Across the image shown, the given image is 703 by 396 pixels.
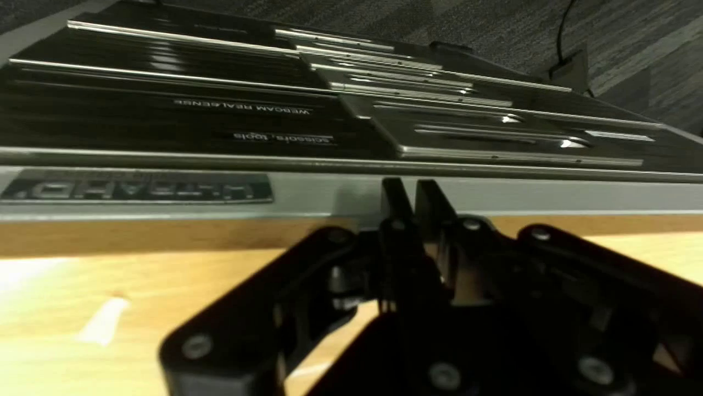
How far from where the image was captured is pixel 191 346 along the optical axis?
77mm
